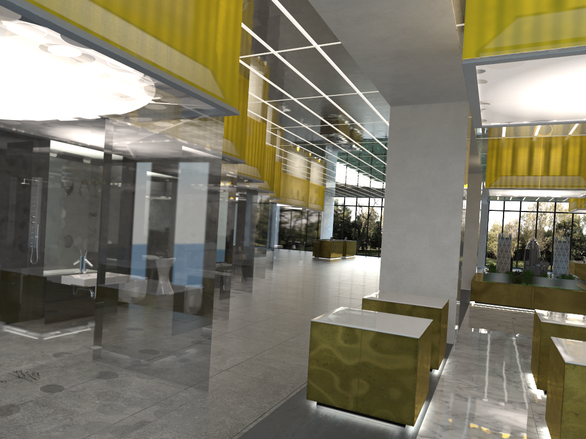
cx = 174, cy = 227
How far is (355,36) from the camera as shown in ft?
24.8

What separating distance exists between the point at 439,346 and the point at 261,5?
637 cm

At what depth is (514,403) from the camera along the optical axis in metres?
7.04

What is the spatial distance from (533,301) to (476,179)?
298 inches

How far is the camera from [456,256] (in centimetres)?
1076

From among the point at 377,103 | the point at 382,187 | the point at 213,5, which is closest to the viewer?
the point at 213,5

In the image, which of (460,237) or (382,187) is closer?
(460,237)

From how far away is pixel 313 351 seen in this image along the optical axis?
638 cm

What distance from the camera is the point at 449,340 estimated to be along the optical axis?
10810 mm

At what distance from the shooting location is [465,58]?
16.4ft

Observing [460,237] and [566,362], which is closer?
[566,362]

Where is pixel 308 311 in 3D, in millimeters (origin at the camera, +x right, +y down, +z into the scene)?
(3779, 2405, 13823)

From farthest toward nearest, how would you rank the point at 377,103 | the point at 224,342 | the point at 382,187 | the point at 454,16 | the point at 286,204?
the point at 382,187 > the point at 286,204 > the point at 377,103 > the point at 224,342 > the point at 454,16

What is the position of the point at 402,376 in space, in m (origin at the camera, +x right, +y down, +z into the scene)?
(2.70, 1.78, 5.80)

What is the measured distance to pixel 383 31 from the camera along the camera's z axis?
7.29m

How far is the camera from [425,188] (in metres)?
11.1

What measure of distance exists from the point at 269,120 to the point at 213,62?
1062cm

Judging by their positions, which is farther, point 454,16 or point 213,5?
point 454,16

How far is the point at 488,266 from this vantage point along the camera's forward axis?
20.6 metres

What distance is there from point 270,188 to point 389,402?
53.3 feet

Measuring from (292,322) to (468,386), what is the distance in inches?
187

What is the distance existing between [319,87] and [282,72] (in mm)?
1507

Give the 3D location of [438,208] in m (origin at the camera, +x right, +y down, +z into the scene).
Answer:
(5.94, -0.42, 10.99)
